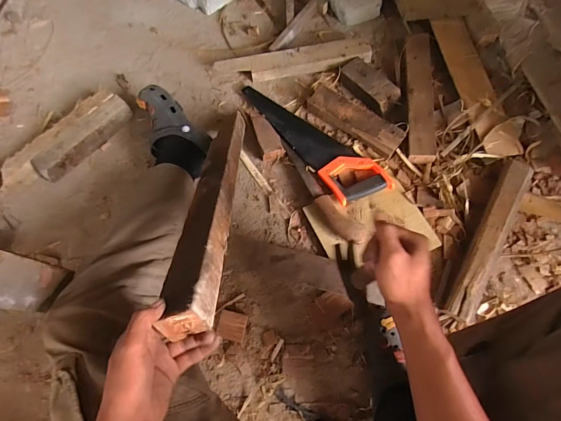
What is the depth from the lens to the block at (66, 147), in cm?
84.2
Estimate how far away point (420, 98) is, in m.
0.831
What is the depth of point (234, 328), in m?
0.712
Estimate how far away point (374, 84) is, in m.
0.867
